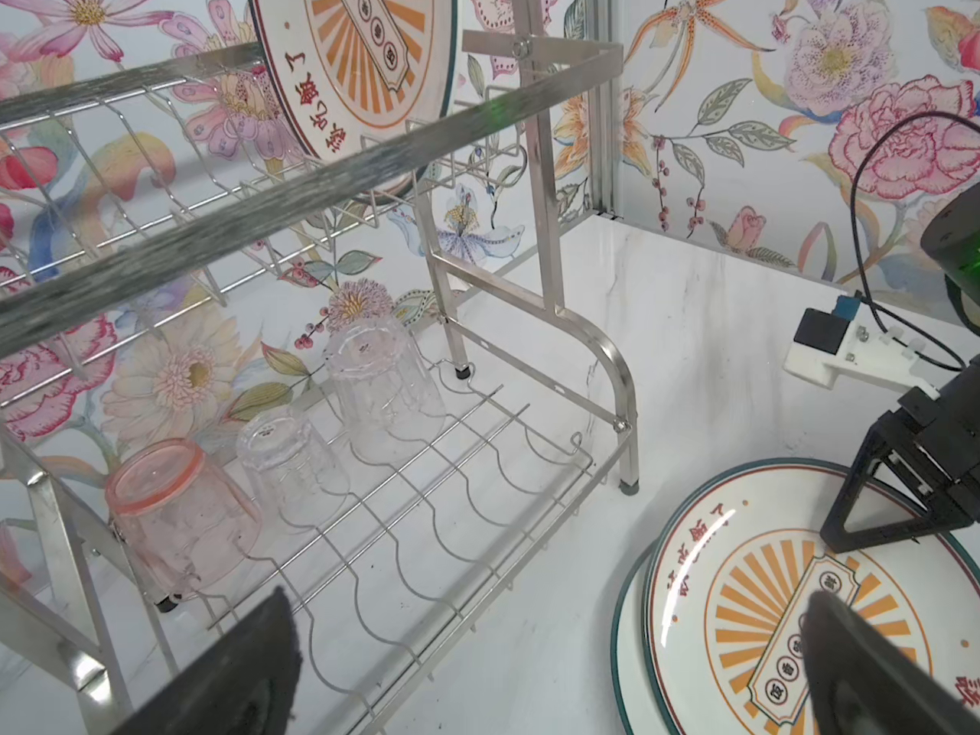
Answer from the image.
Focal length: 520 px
> Drag the white sunburst plate at pixel <738, 564> horizontally toward the nearest side edge of the frame. Which of its sides is at the back, left or right?
a) left
b) right
a
> Suppose the photo fades out column by column, beginning on the left. Is the white sunburst plate at pixel <738, 564> gone before the middle of the picture?
a) no
b) yes
a
